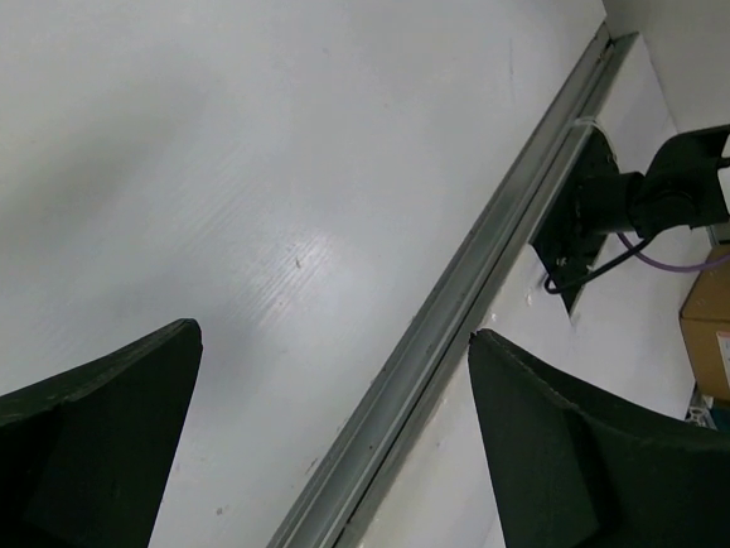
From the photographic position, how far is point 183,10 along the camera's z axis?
282mm

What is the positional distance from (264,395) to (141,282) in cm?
10.4

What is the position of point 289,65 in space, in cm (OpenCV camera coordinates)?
(-5.0, -13.8, 32.7)

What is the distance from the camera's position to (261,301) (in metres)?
0.313

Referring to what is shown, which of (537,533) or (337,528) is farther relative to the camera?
(337,528)

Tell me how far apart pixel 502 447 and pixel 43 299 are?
22.6 centimetres

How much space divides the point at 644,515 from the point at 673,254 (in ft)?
2.658

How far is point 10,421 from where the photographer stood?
0.071m

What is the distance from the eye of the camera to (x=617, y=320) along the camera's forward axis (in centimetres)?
63.4

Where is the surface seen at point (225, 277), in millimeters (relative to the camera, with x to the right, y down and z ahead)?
(-84, 2, 297)

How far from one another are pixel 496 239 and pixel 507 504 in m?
0.386

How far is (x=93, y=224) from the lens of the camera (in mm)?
251

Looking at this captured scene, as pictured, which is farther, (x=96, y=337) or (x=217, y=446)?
(x=217, y=446)

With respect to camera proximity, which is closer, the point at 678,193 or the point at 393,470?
the point at 393,470

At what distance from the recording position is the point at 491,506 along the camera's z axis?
46.0 centimetres

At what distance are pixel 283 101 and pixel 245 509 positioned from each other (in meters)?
0.261

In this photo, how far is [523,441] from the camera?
0.104m

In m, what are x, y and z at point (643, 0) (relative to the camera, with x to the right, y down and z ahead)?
(0.357, -0.350, 0.642)

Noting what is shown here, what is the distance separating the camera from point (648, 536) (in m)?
0.063

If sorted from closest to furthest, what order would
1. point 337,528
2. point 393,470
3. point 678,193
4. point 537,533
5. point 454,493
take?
point 537,533
point 337,528
point 393,470
point 454,493
point 678,193

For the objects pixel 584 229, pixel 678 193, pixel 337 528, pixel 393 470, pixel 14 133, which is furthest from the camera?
pixel 584 229

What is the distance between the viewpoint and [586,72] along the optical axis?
2.011ft

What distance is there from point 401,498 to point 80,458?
13.34 inches
